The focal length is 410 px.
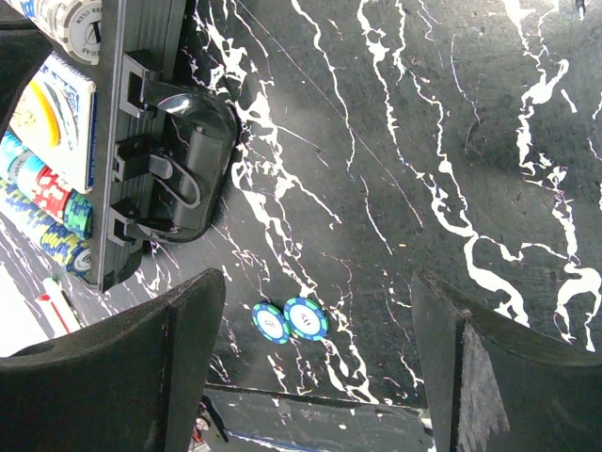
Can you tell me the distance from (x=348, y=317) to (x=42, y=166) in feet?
0.87

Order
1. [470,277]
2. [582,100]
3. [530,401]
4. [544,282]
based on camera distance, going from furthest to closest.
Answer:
1. [470,277]
2. [544,282]
3. [582,100]
4. [530,401]

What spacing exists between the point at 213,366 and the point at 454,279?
0.981 feet

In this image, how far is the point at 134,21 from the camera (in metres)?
0.23

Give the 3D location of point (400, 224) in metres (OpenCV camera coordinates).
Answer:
(0.060, -0.001, 0.241)

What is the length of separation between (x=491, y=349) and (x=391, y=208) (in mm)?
173

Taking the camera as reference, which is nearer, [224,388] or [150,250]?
[150,250]

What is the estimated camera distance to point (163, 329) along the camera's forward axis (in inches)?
3.95

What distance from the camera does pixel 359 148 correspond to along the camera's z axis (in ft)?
0.77

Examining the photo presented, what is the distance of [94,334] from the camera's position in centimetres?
8.9

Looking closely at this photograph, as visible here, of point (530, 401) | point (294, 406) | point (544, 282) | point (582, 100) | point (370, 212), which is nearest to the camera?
point (530, 401)

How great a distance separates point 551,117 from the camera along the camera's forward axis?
17.4 cm

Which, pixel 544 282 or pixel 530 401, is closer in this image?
pixel 530 401

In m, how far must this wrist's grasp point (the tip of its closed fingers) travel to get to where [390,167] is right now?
0.11

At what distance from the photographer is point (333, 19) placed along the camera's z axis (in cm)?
21.3

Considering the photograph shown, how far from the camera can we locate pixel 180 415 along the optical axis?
11.0cm

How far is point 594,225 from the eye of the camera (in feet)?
0.60

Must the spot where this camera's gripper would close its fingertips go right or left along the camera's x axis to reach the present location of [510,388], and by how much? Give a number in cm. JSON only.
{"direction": "right", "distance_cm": 2.8}

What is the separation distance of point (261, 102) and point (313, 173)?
0.181 ft

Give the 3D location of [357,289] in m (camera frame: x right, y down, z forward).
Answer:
(0.040, 0.044, 0.282)

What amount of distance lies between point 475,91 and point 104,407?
19.0 centimetres

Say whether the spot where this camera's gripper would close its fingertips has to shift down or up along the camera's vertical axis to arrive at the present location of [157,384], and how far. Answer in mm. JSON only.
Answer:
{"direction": "down", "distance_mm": 17}

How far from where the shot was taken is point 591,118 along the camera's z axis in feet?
0.54

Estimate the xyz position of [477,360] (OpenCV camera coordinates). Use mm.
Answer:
(34, 26, 76)

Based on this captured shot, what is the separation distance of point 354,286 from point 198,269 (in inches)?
6.35

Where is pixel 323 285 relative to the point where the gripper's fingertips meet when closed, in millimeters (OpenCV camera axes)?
(11, 25, 150)

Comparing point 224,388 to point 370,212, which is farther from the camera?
point 224,388
